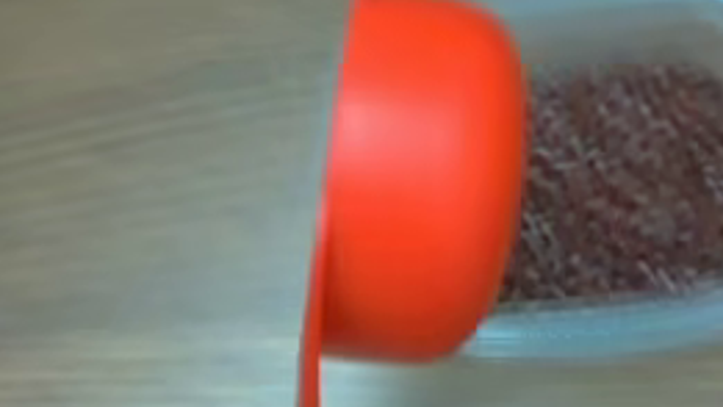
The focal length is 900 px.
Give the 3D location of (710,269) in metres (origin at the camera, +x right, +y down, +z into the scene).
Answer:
(0.118, 0.023, 0.308)

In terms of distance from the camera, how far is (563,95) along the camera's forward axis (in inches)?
13.14

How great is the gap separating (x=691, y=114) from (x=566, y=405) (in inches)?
4.58

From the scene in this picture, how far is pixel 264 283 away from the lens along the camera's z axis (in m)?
0.358

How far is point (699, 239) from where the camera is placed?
12.26 inches

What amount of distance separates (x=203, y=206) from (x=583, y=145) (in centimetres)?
15.2

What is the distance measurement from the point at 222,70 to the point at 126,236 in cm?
8.1

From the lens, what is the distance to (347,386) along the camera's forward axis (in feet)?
1.133

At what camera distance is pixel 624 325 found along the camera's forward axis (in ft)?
0.930

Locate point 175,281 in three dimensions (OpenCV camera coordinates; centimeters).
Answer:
(-7.5, 3.1, 36.0)

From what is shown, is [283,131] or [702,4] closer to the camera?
[702,4]

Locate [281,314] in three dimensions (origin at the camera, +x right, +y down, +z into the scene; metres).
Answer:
(-0.032, 0.044, 0.354)

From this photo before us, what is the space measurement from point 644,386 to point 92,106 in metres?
0.250

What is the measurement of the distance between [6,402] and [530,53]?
0.795ft

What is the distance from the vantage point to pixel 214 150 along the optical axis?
37.3cm

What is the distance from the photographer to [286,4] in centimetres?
38.9

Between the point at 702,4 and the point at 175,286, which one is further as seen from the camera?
the point at 175,286

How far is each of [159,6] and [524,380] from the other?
0.724ft

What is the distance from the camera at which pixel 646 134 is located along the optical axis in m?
0.325

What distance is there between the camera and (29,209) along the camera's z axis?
0.370 m
